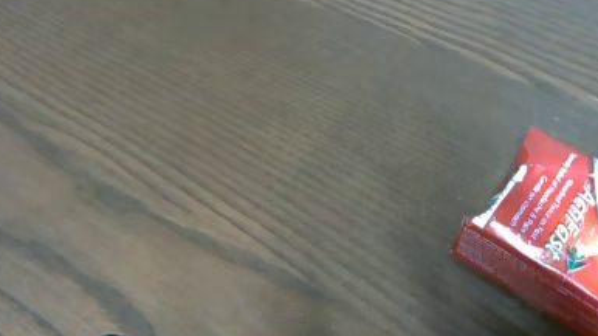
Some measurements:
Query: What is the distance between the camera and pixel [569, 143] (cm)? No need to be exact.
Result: 26 centimeters
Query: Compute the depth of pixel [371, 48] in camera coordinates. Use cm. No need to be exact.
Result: 33 centimeters
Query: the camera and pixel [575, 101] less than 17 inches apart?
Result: yep
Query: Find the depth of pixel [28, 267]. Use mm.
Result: 249 millimeters
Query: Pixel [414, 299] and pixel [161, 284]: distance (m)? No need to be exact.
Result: 0.11 meters
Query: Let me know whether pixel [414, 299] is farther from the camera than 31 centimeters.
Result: nope
